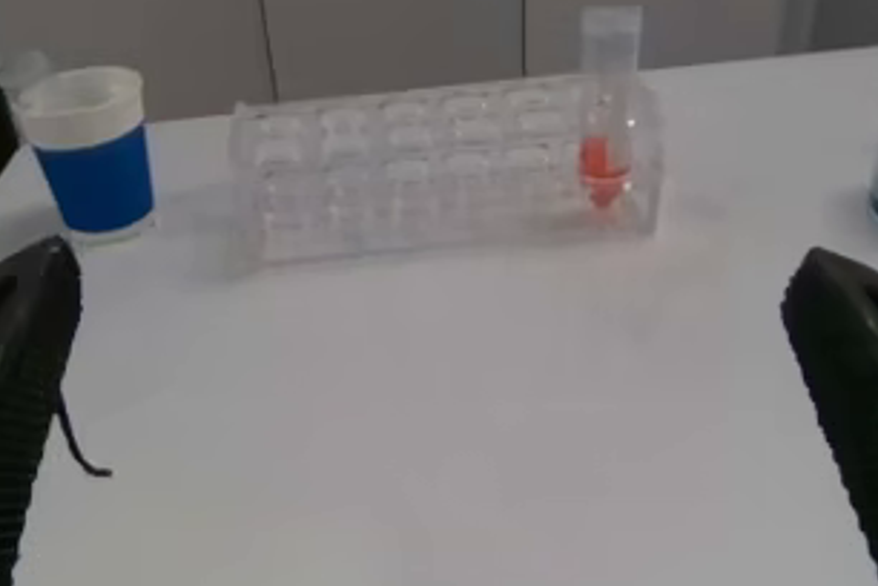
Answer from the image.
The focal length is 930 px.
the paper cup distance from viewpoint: 53.1 centimetres
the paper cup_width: 6.2 centimetres
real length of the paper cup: 10.7 centimetres
